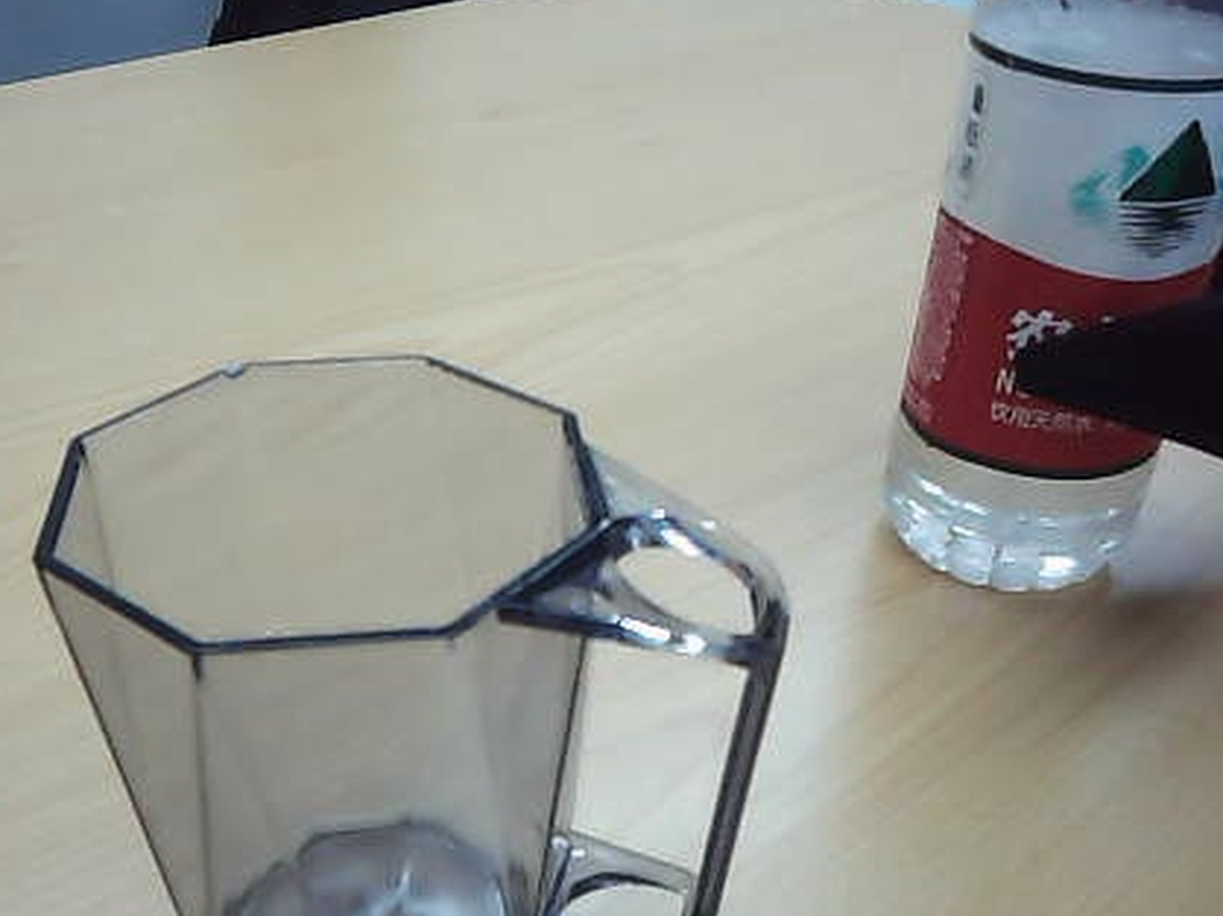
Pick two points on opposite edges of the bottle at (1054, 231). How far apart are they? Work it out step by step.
True size ≈ 5.7 cm
Edges: (940, 210), (1211, 260)
Apparent size = √((1211 − 940)² + (260 − 210)²) = 276 px
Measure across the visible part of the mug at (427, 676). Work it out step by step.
True size ≈ 9.8 cm
Edges: (132, 797), (747, 546)
Apparent size = √((747 − 132)² + (797 − 546)²) = 664 px
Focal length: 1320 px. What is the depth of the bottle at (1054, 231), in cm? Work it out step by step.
Distance = focal length × true size ÷ apparent size = 1320 × 5.7 ÷ 276 = 27.3 cm
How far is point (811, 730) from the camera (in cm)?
30.4
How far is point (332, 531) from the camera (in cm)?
23.3
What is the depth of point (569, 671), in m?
0.193
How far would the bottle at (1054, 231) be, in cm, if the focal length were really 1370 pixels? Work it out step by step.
Distance = focal length × true size ÷ apparent size = 1370 × 5.7 ÷ 276 = 28.3 cm
